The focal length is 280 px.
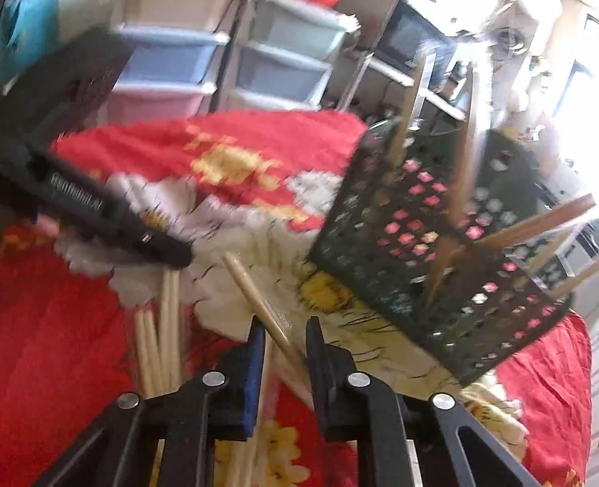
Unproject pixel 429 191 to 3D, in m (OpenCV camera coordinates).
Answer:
(0.074, -0.030, 0.145)

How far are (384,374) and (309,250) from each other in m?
0.103

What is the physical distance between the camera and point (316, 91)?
2.835 ft

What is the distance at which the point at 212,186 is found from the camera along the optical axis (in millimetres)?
252

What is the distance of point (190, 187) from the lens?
22.2 cm

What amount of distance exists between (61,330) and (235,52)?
0.841 m

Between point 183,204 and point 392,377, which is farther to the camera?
point 183,204

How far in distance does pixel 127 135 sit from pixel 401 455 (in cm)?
36.8

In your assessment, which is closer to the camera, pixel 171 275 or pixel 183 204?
pixel 171 275

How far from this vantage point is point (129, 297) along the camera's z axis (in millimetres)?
140

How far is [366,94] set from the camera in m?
1.280

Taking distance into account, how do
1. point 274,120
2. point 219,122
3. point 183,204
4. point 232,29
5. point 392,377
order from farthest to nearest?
point 232,29
point 274,120
point 219,122
point 183,204
point 392,377

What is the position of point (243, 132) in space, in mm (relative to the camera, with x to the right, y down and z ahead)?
(-75, -153, 358)

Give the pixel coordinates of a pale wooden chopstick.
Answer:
(276,321)

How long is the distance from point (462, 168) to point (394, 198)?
4.6 centimetres

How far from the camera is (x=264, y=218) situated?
223 mm

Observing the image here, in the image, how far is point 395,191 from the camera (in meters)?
0.157

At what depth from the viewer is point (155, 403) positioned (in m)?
0.065
